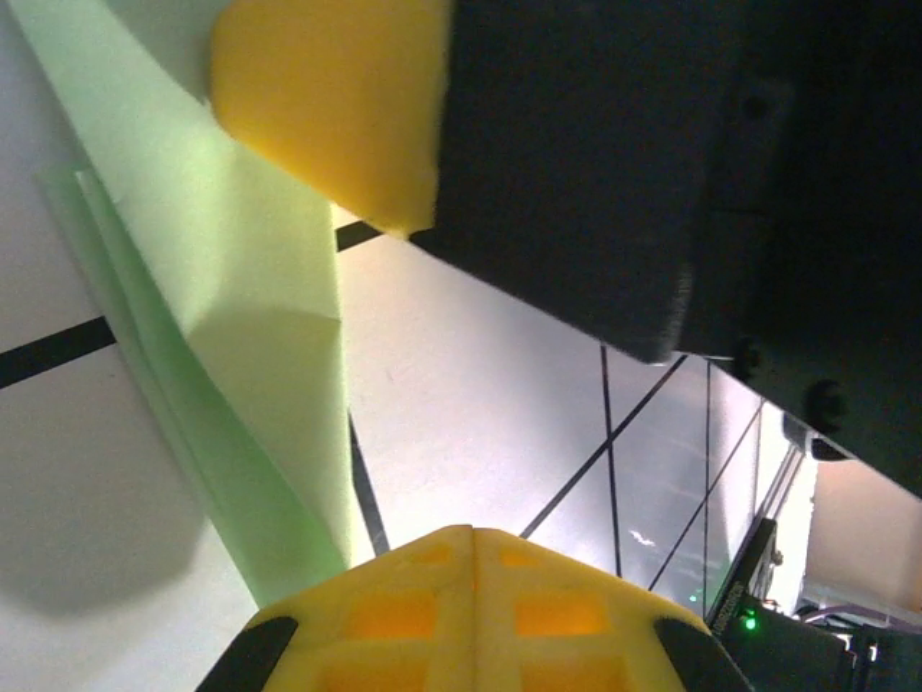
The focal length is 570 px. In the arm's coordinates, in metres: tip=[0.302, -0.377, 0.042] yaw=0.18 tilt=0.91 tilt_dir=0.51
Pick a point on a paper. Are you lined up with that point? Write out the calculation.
Paper: pixel (228, 238)
Where the gripper would land, going straight down: (347, 502)
Offset right in the image: about -0.021 m
Offset up in the image: about 0.052 m
Image right, in the arm's axes = (cos(yaw), sin(yaw)) = (cos(0.18), sin(0.18)) = (0.984, 0.179)
Image up, in the arm's axes = (-sin(yaw), cos(yaw)) = (-0.179, 0.984)
Move = offset right * image right + offset up * image up = -0.021 * (0.984, 0.179) + 0.052 * (-0.179, 0.984) = (-0.030, 0.047) m
Target = tip + move = (0.302, -0.377) + (-0.030, 0.047) = (0.272, -0.330) m
Length of the move = sqrt((-0.030)^2 + 0.047^2) = 0.056 m
Lined up (within 0.02 m)? 0.056 >= 0.02, so no
